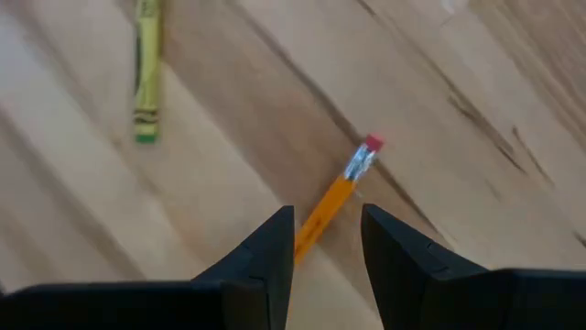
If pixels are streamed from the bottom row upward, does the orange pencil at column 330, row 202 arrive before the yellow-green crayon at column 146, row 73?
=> Yes.
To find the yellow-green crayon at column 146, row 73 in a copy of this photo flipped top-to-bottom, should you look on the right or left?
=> Left.
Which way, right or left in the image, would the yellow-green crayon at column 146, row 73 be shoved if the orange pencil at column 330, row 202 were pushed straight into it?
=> Left.
